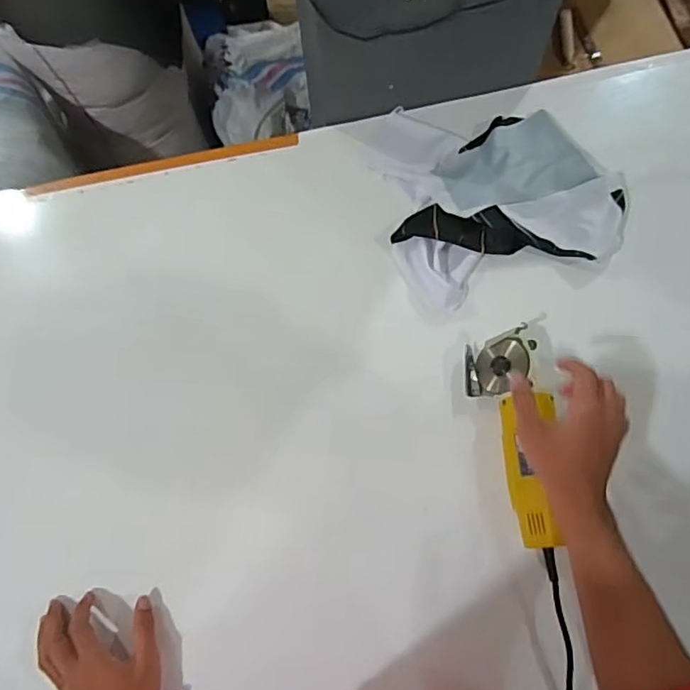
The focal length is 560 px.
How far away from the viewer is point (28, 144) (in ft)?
3.636

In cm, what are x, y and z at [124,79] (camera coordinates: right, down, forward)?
(-48.2, -58.0, 125.6)

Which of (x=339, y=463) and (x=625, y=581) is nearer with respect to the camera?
(x=625, y=581)

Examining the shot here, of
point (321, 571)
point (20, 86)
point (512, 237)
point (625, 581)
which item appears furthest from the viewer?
point (20, 86)

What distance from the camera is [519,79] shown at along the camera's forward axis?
80.4 centimetres

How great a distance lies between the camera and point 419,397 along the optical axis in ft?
2.300

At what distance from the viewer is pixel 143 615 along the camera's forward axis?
1.966 ft

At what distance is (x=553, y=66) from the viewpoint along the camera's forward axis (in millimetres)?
1029

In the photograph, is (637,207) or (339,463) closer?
(339,463)

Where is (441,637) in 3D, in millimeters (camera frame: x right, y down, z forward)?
(104, 315, 598)

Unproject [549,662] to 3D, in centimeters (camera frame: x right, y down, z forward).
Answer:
(21.8, 33.7, 58.7)

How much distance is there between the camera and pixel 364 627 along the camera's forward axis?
2.036ft

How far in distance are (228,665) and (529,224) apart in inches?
25.51

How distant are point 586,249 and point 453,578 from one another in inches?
17.58

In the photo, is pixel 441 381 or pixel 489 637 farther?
pixel 441 381

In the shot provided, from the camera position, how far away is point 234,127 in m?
1.507

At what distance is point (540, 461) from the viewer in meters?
0.530

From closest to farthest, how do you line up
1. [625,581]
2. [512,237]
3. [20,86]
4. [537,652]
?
[625,581] → [537,652] → [512,237] → [20,86]

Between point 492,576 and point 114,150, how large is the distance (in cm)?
128.7

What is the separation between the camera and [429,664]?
1.934ft

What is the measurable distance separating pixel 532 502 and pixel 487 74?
58.6 centimetres

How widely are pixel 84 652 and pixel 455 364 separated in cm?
51.0

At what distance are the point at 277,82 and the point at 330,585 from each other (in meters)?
1.300
